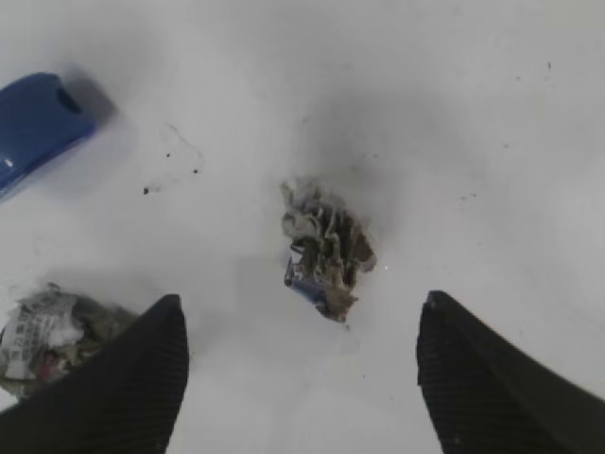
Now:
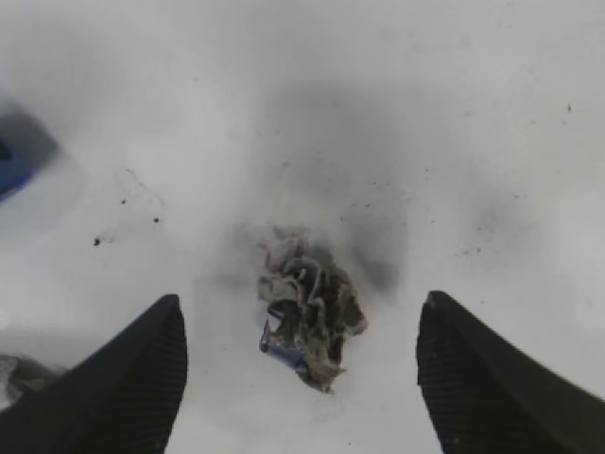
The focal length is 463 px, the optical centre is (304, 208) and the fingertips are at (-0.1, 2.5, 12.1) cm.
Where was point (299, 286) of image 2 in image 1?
[317, 223]
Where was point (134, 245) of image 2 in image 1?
[177, 193]
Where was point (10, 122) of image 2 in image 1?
[77, 84]
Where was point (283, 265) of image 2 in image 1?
[303, 205]
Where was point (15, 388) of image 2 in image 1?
[77, 319]
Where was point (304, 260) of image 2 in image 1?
[321, 201]
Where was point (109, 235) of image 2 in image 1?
[156, 184]
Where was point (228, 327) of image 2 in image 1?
[256, 265]
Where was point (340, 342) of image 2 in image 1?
[353, 270]
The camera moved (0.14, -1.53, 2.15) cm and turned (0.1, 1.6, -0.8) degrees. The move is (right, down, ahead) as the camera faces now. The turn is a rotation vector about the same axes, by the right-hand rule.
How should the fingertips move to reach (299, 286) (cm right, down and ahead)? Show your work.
In image 1: (317, 223)
Lens distortion: small
Without the rotation = (317, 223) rotated by (-0.1, -1.6, 0.8) degrees = (304, 224)
Parallax in y = 224 - 286 = -62 px
Pixels from centre = 224 - 208 = 16 px
Depth = (focal length * move down - pixels from centre * move ahead) / parallax = (463 * (-1.53) - 16 * 2.15) / (-62) = (-708.39 - 34.4) / (-62) = -742.79 / (-62) = 12.0 cm
Right of the camera = (x - centre x) * depth / focal length = (299 - 304) * 12.0 / 463 = -0.1 cm
Down from the camera = (y - centre y) * depth / focal length = (286 - 208) * 12.0 / 463 = 2.0 cm
From the fingertips = (right, down, depth) - fingertips = (-0.1, 2.0, 12.0) - (-0.1, 2.5, 12.1) = (0.0, -0.5, -0.1) cm
Between the fingers? yes
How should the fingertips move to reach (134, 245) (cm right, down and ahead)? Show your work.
In image 1: (177, 193)
Lens distortion: small
Without the rotation = (177, 193) rotated by (-0.1, -1.6, 0.8) degrees = (163, 192)
Parallax in y = 192 - 245 = -53 px
Pixels from centre = 192 - 208 = -16 px
Depth = (focal length * move down - pixels from centre * move ahead) / parallax = (463 * (-1.53) - (-16) * 2.15) / (-53) = (-708.39 - (-34.4)) / (-53) = -673.99 / (-53) = 12.7 cm
Right of the camera = (x - centre x) * depth / focal length = (134 - 304) * 12.7 / 463 = -4.7 cm
Down from the camera = (y - centre y) * depth / focal length = (245 - 208) * 12.7 / 463 = 1.0 cm
From the fingertips = (right, down, depth) - fingertips = (-4.7, 1.0, 12.7) - (-0.1, 2.5, 12.1) = (-4.6, -1.5, 0.6) cm
Between the fingers? maybe
